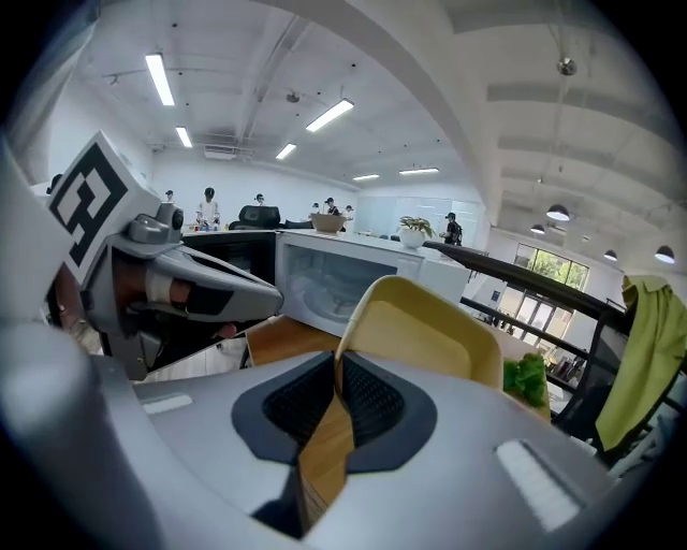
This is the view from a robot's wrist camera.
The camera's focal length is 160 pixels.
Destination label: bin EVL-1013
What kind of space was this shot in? It's a large, white-walled indoor room with strip lights on the ceiling.
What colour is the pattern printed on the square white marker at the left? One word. Black
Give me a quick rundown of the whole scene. A gripper in the foreground is holding a yellow tray in front of an open microwave, with a second gripper-like device on the left. A potted plant and a bowl sit behind, and a green cloth hangs on the right. Several people are in the background of a bright white room.
How far off is the point at [225, 160] from whoever took this picture? around 3.68m
How far into the scene is the container seen at [429, 332], counting from the camera? around 0.15m
From the camera, how far is the point at [425, 216]? around 4.67m
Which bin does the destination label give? The label gives bin EVL-1013.
